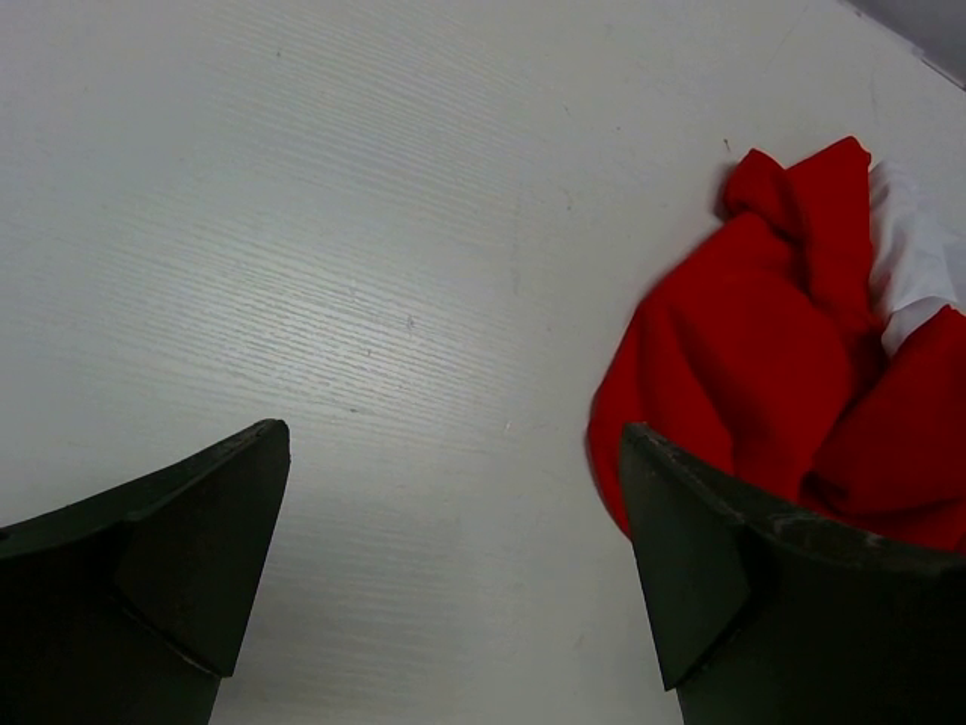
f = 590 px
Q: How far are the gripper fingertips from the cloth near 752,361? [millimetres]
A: 236 millimetres
